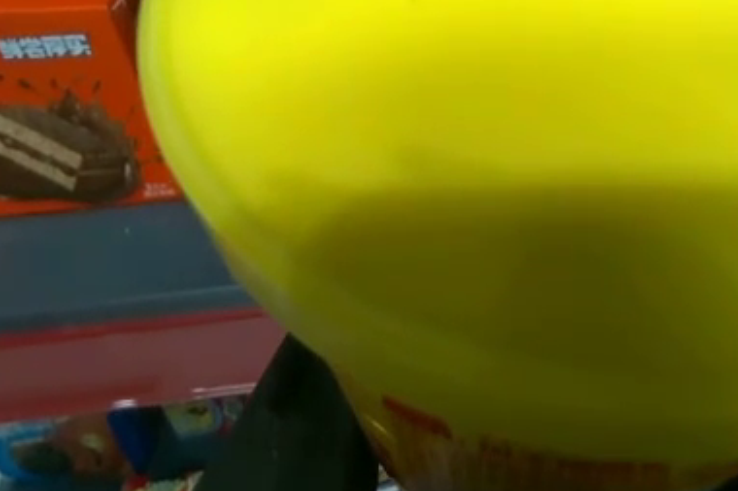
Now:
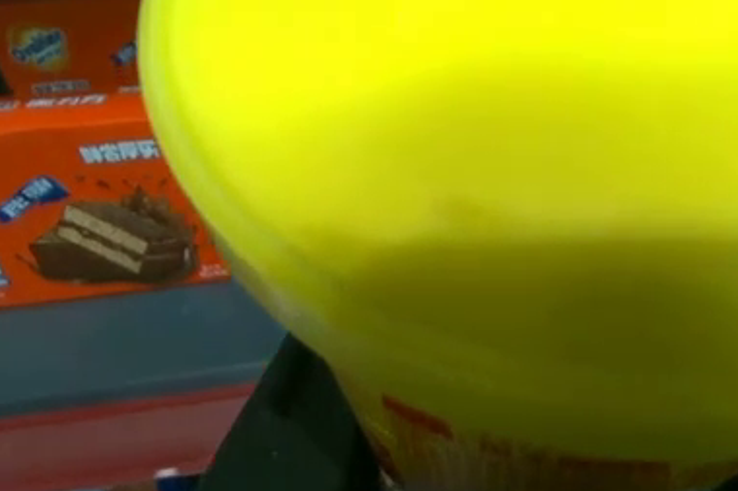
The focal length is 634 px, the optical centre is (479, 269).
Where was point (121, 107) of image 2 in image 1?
out of view
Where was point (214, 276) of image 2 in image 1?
[159, 196]
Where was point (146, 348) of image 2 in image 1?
[82, 271]
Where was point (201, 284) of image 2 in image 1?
[143, 204]
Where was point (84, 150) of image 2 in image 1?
[1, 43]
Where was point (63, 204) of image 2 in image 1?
out of view
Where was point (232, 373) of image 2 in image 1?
[177, 299]
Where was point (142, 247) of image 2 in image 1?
[76, 161]
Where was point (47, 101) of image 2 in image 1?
out of view
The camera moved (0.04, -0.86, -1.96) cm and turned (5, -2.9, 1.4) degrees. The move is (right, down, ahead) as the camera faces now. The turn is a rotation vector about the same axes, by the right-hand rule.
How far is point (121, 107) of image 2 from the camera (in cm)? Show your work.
In image 1: out of view, so can't triangulate
Depth by eye ~ 27.0 cm
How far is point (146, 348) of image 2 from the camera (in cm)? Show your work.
In image 1: (82, 271)
Lens distortion: small
Corrected for the turn = (82, 271) rotated by (-5, 2.9, -1.4) degrees = (124, 335)
Parallax in x = 124 - 146 = -22 px
Pixels from centre = 124 - 479 = -355 px
Depth = (focal length * move right - pixels from centre * move ahead) / parallax = (634 * 0.04 - (-355) * (-1.96)) / (-22) = (25.36 - 695.8) / (-22) = -670.44 / (-22) = 30.5 cm
